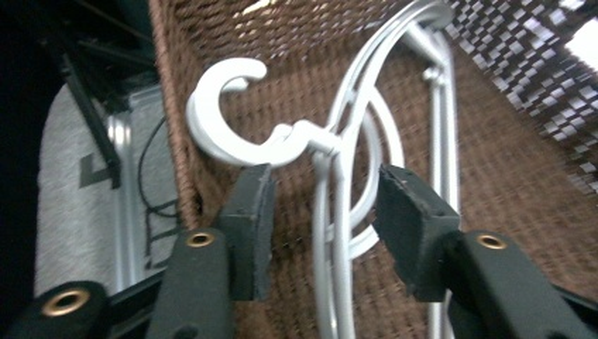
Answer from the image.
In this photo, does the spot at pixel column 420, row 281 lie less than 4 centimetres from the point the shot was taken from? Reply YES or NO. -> NO.
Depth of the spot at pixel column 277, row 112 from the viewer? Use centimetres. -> That's 28.0 centimetres.
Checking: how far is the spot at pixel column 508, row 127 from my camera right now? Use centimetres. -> 25.1 centimetres or so.
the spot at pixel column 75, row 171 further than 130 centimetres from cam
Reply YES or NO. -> NO.
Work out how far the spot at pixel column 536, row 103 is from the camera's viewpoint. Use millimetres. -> 239 millimetres, roughly.
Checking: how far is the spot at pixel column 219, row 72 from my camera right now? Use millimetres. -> The depth is 160 millimetres.
